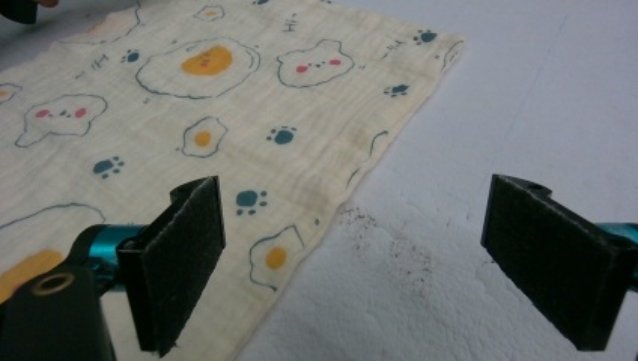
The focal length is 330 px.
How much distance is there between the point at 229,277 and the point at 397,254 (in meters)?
0.073

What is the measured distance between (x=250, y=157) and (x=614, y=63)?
236mm

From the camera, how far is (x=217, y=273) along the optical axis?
0.468 feet

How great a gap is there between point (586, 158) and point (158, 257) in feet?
0.646

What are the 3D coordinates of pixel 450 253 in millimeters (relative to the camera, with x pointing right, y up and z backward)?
(57, -32, -140)

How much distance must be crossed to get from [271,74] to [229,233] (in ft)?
0.402

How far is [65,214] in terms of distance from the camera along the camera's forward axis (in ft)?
0.549

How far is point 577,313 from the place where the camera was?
0.066 metres

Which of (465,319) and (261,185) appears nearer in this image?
(465,319)

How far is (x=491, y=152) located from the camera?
17.2cm

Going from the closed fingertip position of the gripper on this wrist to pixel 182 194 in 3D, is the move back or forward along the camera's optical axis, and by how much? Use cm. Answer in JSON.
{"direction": "back", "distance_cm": 2.6}

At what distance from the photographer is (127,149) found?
19.2 cm

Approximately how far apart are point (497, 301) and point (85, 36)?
13.96 inches

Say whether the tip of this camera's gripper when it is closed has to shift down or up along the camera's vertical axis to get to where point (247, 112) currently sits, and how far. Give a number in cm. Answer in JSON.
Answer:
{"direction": "up", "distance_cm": 4.9}

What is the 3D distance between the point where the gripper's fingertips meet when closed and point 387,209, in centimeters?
5.0

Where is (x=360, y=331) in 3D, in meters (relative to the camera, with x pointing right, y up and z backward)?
(0.016, -0.058, -0.125)

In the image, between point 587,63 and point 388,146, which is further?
point 587,63

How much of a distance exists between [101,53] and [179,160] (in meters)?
0.152

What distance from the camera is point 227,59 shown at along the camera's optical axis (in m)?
0.241

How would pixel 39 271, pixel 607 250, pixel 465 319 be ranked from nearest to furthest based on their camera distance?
pixel 607 250 < pixel 465 319 < pixel 39 271

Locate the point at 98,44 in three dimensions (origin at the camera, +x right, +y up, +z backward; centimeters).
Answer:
(-18.3, 11.3, -26.9)

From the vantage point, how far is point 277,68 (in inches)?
9.04

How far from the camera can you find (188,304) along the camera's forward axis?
78mm

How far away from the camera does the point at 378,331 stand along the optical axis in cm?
12.4

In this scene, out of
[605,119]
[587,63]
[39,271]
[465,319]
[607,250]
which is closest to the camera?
[607,250]

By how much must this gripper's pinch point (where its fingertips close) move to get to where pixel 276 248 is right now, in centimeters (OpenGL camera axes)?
(-2.8, -2.4, -3.5)

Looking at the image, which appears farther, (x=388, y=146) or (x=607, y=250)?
(x=388, y=146)
